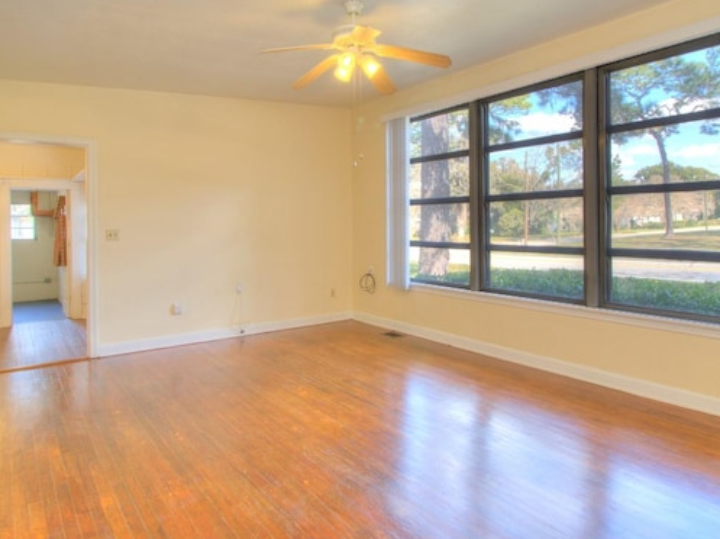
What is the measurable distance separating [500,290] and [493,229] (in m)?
0.62

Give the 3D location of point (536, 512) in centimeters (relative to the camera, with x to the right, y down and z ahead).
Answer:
(82, 112, 233)

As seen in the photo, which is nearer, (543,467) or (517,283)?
(543,467)

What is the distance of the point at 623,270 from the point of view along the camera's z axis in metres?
3.86

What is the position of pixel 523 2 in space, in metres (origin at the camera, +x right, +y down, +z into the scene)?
(1.14, -1.85, 3.29)

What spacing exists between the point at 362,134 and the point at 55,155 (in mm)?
4589

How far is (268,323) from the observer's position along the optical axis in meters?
6.39

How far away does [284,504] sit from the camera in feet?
8.21

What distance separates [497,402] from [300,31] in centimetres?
317

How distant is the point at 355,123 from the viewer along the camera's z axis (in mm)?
6721

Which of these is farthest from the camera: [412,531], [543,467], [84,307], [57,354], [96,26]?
[84,307]

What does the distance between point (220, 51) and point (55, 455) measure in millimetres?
3228

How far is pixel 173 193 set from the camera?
5730 mm

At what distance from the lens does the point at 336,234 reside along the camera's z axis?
6838mm

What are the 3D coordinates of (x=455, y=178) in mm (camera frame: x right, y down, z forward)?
(1058, -998, 5366)

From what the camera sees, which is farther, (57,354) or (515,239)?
(57,354)

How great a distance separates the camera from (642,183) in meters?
3.64

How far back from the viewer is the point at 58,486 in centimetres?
278

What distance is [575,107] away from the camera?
4.07 meters

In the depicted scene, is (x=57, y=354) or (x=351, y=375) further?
(x=57, y=354)

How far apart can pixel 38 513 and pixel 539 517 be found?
234 centimetres

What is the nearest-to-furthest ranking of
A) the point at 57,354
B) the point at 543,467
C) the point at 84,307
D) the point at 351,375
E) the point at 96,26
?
the point at 543,467 < the point at 96,26 < the point at 351,375 < the point at 57,354 < the point at 84,307

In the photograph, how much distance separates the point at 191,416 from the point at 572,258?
3.28 metres
